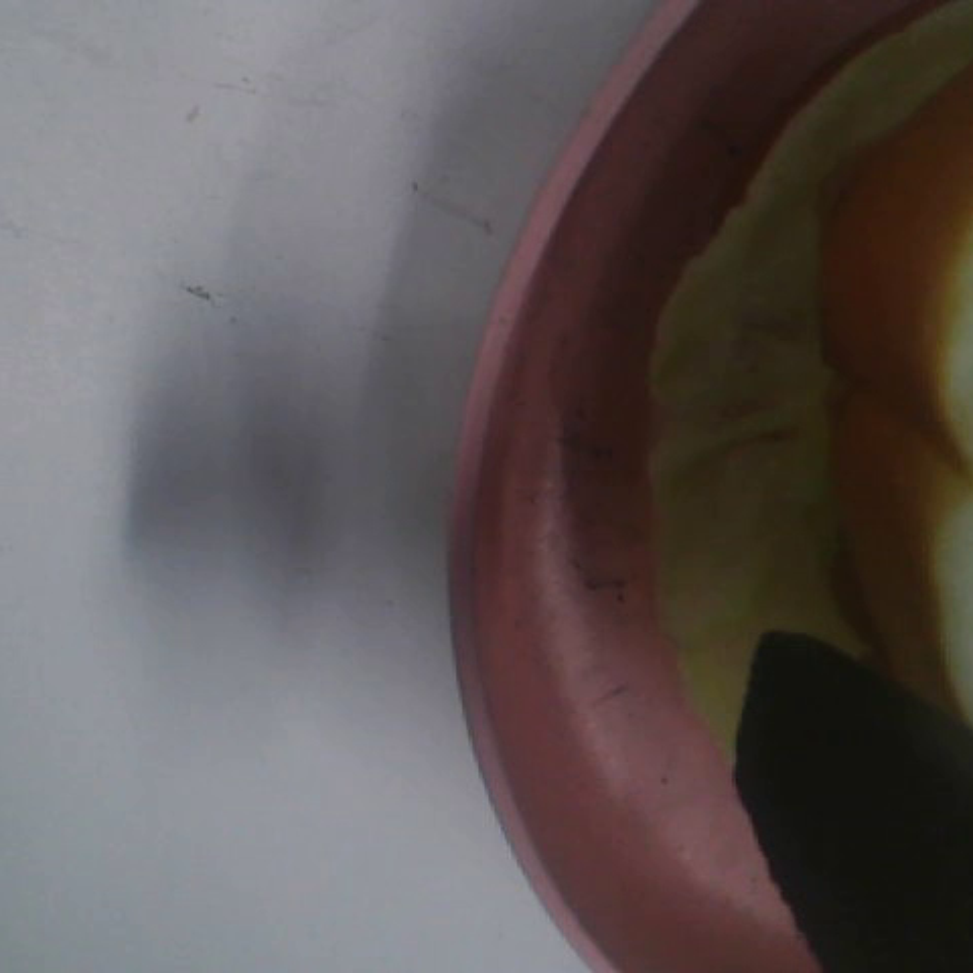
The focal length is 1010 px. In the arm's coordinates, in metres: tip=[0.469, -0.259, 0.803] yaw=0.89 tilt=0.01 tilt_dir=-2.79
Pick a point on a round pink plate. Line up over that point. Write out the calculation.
Round pink plate: at (536, 550)
Going straight down, the gripper lands at: (350, 533)
Error right in the image ≈ 0.029 m
Error up in the image ≈ 0.003 m
Image right, in the arm's axes = (cos(yaw), sin(yaw)) = (cos(0.89), sin(0.89)) = (0.629, 0.777)
Image up, in the arm's axes = (-sin(yaw), cos(yaw)) = (-0.777, 0.629)
Move = error right × image right + error up × image up = 0.029 × (0.629, 0.777) + 0.003 × (-0.777, 0.629) = (0.016, 0.024) m
Goal = tip + move = (0.469, -0.259) + (0.016, 0.024) = (0.485, -0.235) m
Length of the move = √(0.016² + 0.024²) = 0.029 m
Lined up before moving (within 0.02 m)? 0.029 ≥ 0.02, so no
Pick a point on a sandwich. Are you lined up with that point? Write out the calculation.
Sandwich: at (840, 388)
Going straight down, the gripper lands at: (350, 533)
Error right in the image ≈ 0.058 m
Error up in the image ≈ 0.037 m
Image right, in the arm's axes = (cos(yaw), sin(yaw)) = (cos(0.89), sin(0.89)) = (0.629, 0.777)
Image up, in the arm's axes = (-sin(yaw), cos(yaw)) = (-0.777, 0.629)
Move = error right × image right + error up × image up = 0.058 × (0.629, 0.777) + 0.037 × (-0.777, 0.629) = (0.008, 0.068) m
Goal = tip + move = (0.469, -0.259) + (0.008, 0.068) = (0.477, -0.191) m
Length of the move = √(0.008² + 0.068²) = 0.068 m
Lined up (within 0.02 m)? 0.068 ≥ 0.02, so no
